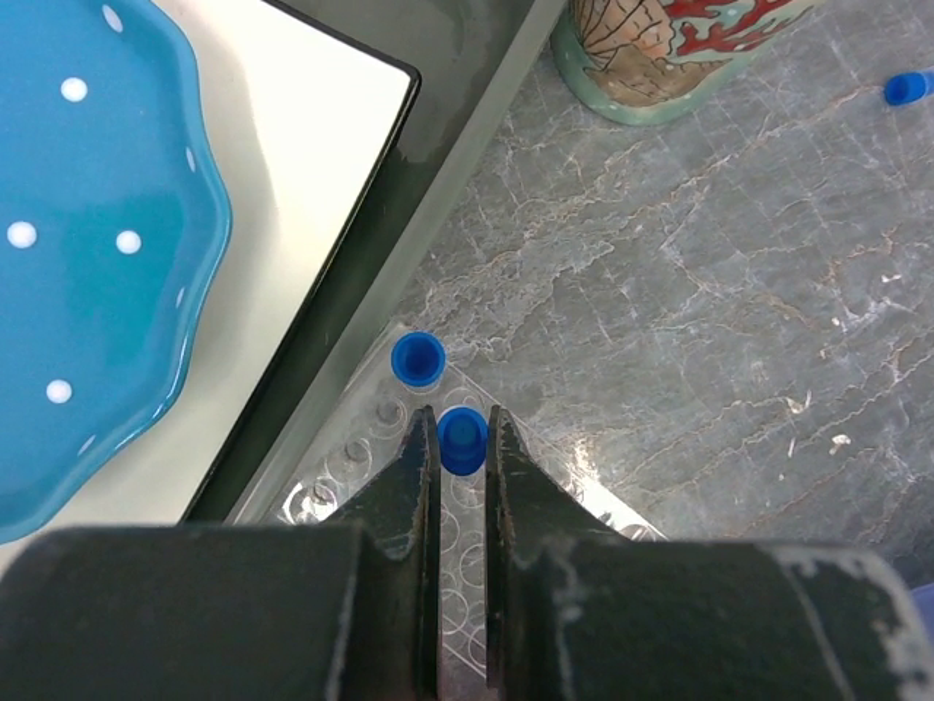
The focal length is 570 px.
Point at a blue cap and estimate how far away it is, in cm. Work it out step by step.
Location: (461, 427)
Endpoints: (462, 406), (462, 475)
Span in pixels = 475 - 406 = 69 px
Physical span ~ 1.6 cm
Depth = focal length * physical span / span in pixels = 570 * 1.6 / 69 = 13.2 cm
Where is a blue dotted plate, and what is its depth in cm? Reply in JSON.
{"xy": [114, 208], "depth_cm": 16.8}
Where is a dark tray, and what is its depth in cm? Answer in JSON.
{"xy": [472, 50], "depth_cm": 23.1}
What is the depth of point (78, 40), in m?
0.17
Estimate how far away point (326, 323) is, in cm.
20.2
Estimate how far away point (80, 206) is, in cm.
16.7
